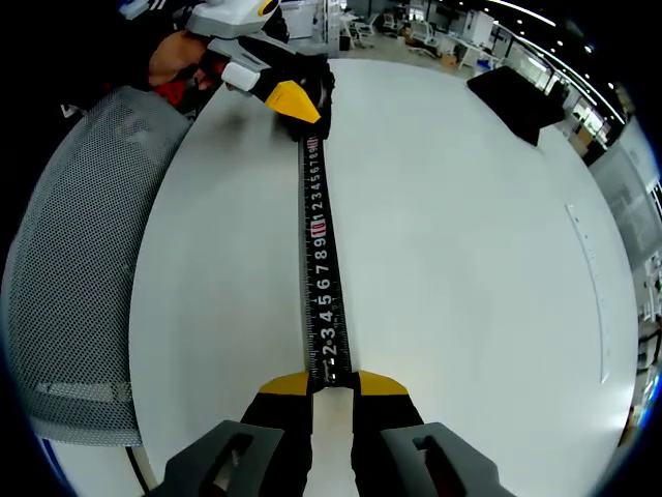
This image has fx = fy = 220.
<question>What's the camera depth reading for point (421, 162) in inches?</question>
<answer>7.8 in</answer>
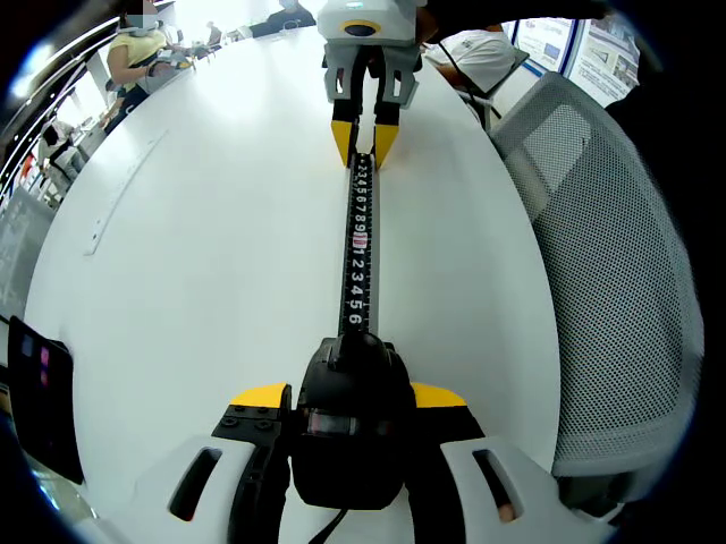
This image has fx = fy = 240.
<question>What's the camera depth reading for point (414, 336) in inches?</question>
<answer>6.9 in</answer>
